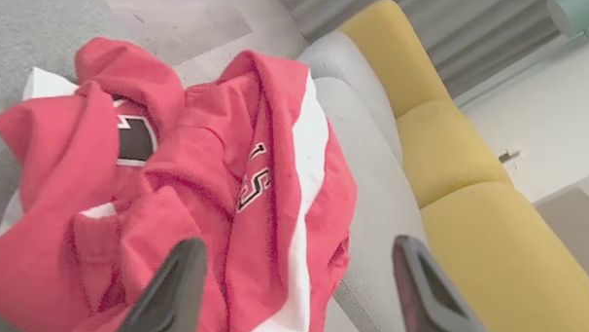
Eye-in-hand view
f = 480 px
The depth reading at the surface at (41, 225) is 15.4 cm.
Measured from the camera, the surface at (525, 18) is 339.4 cm away.
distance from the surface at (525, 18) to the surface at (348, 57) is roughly 198.9 cm
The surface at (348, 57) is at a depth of 207.7 cm.
